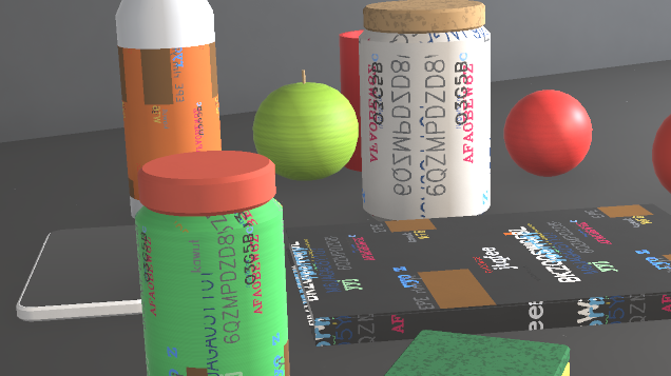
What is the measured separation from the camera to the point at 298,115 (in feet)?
2.794

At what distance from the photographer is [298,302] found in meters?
0.620

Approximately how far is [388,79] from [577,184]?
0.666 feet

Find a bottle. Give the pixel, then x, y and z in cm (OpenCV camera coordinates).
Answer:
(166, 60), at (-11.3, -8.5, 75.6)

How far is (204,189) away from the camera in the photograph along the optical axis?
435 millimetres

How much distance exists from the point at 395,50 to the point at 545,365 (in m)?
0.309

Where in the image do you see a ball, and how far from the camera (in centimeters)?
(548, 133), 84.3 centimeters

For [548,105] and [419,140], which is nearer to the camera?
[419,140]

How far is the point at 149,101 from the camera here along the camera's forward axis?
2.506ft

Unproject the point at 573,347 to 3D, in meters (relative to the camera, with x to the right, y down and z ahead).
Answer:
(0.115, 0.077, 0.548)

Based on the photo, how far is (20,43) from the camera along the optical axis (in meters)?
1.070

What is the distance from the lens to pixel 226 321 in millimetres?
446

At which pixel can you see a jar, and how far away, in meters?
(425, 109), 0.728 meters

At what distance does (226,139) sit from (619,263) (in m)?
0.515

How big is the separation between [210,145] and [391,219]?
13.7 centimetres

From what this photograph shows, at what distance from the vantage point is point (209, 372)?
1.478 feet

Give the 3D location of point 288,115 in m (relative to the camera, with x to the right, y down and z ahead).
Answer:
(-0.035, -0.055, 0.853)

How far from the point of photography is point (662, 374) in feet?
1.684
